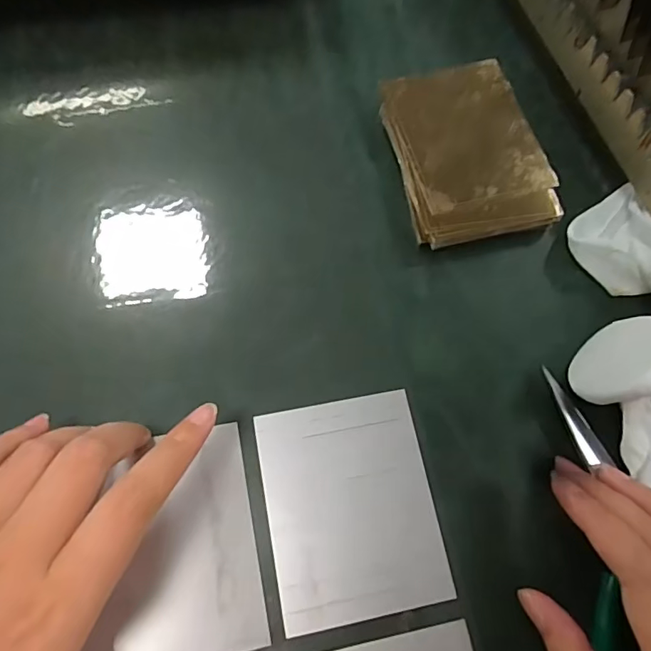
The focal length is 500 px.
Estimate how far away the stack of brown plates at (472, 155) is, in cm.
30.6
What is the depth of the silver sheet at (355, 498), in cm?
24.5
